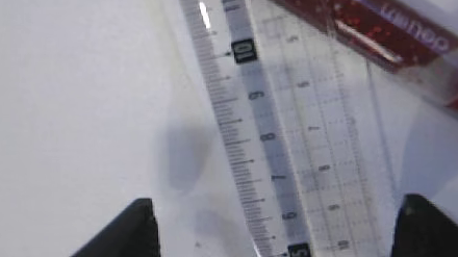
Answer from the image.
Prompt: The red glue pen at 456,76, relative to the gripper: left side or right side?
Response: Easy: right.

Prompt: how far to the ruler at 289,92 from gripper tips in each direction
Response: Move the gripper 0.4 cm to the right, 3.0 cm up and 0.3 cm forward.

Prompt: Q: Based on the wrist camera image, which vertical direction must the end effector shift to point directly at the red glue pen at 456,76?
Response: Needs to go up.

